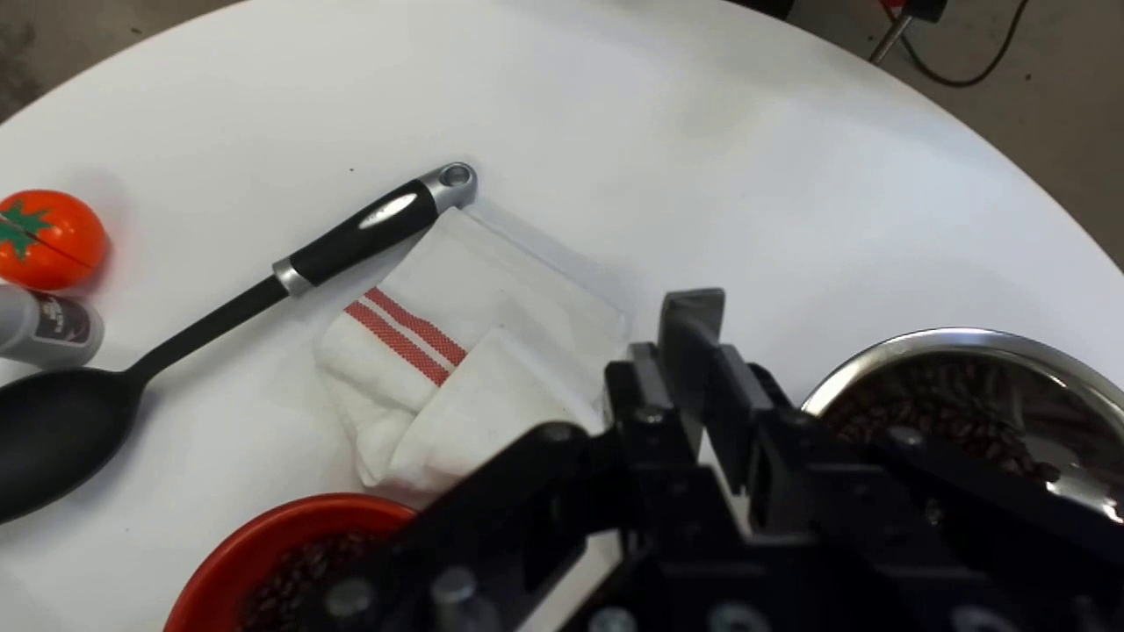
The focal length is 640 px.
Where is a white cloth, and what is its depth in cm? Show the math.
Location: (466, 352)
Opposite edges: (331, 398), (590, 294)
Apparent size = sqrt((590 - 331)^2 + (398 - 294)^2) = 279 px
True size ≈ 15.7 cm
Depth = focal length * true size / apparent size = 640 * 15.7 / 279 = 36.0 cm
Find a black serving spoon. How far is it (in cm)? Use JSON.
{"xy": [68, 409], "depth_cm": 34.3}
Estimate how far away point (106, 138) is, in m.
0.422
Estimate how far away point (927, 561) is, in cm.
8.3
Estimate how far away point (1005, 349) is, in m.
0.311
